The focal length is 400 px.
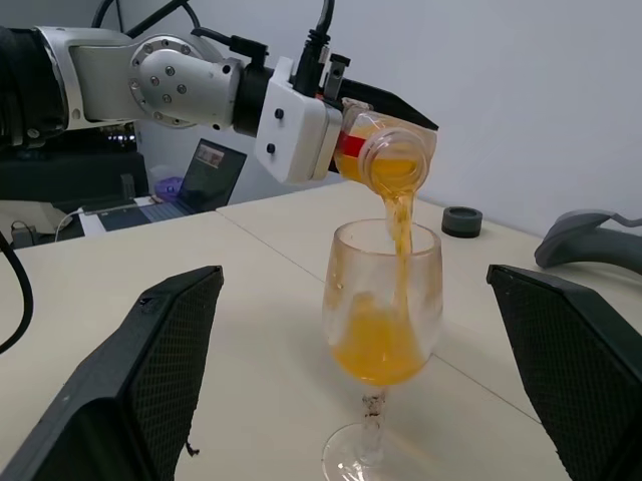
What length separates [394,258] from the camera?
207mm

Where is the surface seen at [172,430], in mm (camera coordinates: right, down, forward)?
(-25, 33, 69)

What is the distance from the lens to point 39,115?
23.0 cm

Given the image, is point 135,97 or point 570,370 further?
point 135,97

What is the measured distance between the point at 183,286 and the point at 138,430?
0.029 meters

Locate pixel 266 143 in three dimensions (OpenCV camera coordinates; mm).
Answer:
(-29, -57, 230)

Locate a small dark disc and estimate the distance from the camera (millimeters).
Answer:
(463,220), 648 millimeters

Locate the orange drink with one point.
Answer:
(400, 234)

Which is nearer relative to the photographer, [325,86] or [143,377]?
[143,377]

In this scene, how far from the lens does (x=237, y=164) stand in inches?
41.74

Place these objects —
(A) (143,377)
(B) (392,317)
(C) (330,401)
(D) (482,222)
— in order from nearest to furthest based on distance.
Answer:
(A) (143,377) < (B) (392,317) < (C) (330,401) < (D) (482,222)

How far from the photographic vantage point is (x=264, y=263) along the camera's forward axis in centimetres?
57.3

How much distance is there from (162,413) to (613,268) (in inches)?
27.31

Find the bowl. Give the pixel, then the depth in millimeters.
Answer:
(379,351), 223 millimeters

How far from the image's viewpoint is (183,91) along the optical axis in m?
0.249

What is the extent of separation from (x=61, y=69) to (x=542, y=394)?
0.911ft

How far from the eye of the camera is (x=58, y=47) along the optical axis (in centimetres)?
22.6

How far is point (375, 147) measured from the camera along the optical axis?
0.221m

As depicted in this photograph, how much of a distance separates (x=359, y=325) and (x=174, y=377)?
0.162m

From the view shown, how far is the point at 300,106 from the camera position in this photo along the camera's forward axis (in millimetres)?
206
